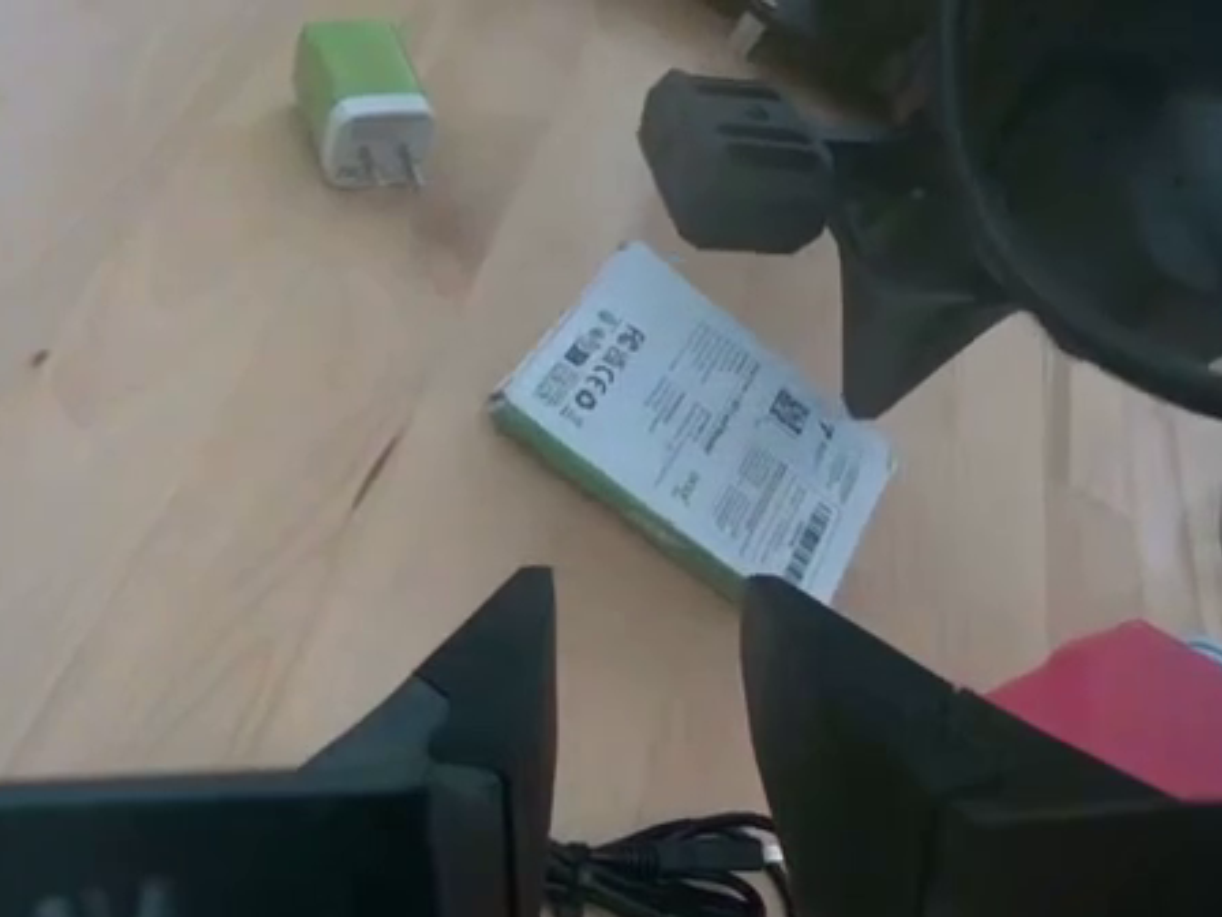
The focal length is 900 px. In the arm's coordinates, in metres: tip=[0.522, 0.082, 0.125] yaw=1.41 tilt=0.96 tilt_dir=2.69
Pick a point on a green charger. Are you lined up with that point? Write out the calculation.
Green charger: pixel (358, 91)
Going straight down, the gripper lands at: (421, 831)
Error right in the image ≈ -0.049 m
Error up in the image ≈ 0.193 m
Image right, in the arm's axes = (cos(yaw), sin(yaw)) = (cos(1.41), sin(1.41)) = (0.160, 0.987)
Image up, in the arm's axes = (-sin(yaw), cos(yaw)) = (-0.987, 0.160)
Move = error right · image right + error up · image up = -0.049 · (0.160, 0.987) + 0.193 · (-0.987, 0.160) = (-0.198, -0.017) m
Target = tip + move = (0.522, 0.082) + (-0.198, -0.017) = (0.324, 0.065) m
Length of the move = √((-0.198)² + (-0.017)²) = 0.199 m
Lined up (within 0.02 m)? 0.199 ≥ 0.02, so no
